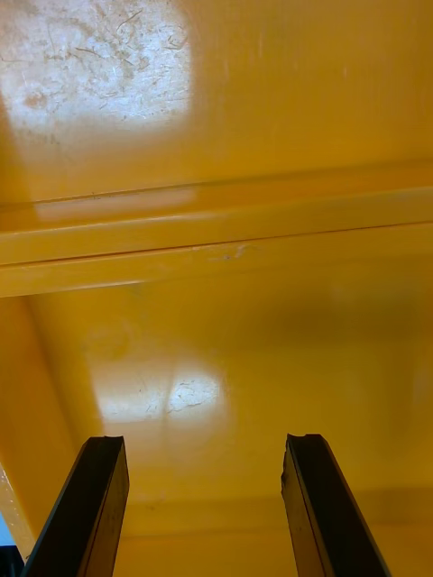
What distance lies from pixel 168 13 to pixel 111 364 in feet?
0.724

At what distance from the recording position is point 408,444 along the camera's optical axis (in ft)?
0.917

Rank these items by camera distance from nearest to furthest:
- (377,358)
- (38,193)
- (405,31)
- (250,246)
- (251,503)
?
(250,246) → (405,31) → (38,193) → (377,358) → (251,503)

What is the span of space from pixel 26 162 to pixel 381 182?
0.197 metres

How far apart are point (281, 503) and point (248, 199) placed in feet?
0.903

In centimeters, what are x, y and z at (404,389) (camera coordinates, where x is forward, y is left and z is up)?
(26.0, -14.6, -8.2)

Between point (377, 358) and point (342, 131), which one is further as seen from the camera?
point (377, 358)

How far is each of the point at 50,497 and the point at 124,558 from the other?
0.117 meters

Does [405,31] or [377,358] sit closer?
[405,31]

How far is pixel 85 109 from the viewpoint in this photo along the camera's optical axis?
199mm

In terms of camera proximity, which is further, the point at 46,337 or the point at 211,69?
the point at 46,337

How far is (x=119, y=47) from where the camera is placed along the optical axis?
188 mm

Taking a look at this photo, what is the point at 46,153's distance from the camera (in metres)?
0.208

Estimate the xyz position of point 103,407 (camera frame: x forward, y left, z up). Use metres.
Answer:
(0.275, 0.081, -0.099)

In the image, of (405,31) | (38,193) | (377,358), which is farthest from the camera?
(377,358)

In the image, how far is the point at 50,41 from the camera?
18.7 cm

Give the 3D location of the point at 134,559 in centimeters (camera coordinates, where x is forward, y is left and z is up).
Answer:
(31.5, 6.6, -25.2)

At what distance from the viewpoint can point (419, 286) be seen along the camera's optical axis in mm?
231

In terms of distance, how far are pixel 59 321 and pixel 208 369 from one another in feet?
0.366

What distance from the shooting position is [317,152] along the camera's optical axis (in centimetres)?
20.3

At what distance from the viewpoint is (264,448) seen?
0.934 feet

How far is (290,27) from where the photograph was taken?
7.17 inches

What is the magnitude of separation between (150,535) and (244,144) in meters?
0.348
